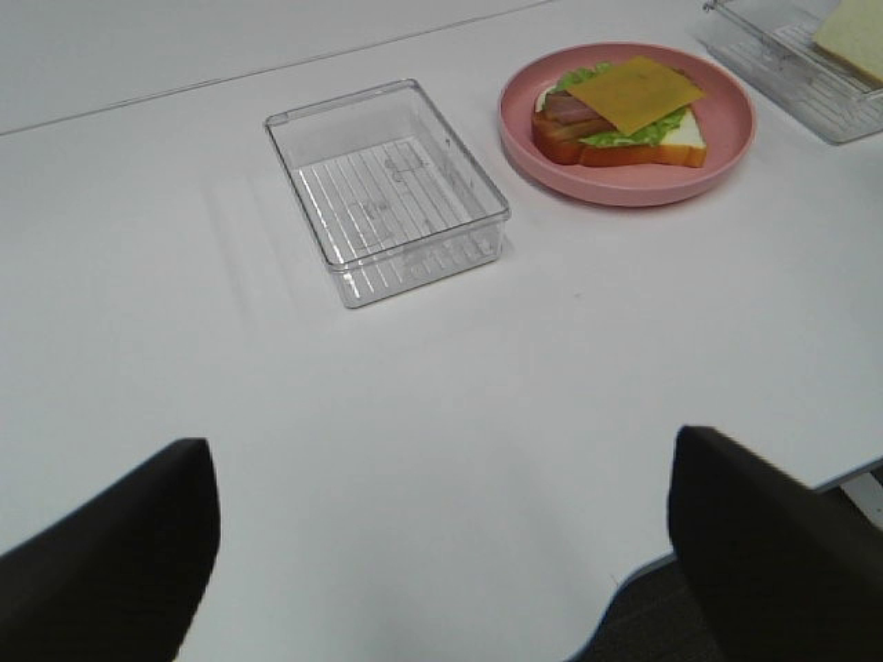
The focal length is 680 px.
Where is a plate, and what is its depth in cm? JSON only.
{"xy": [725, 111], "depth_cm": 58.3}
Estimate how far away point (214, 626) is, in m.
0.341
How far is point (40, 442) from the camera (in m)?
0.416
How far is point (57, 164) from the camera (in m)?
0.599
